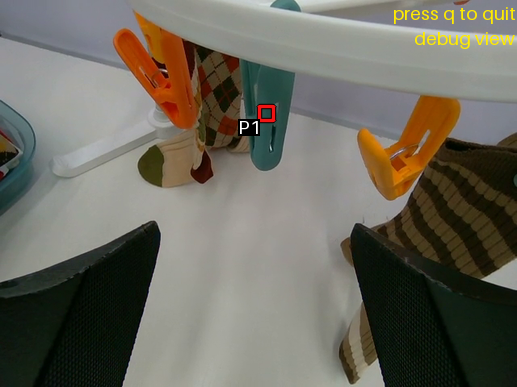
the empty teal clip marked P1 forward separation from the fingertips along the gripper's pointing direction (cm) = 2.8
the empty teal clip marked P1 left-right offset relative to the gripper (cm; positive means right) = 0.6
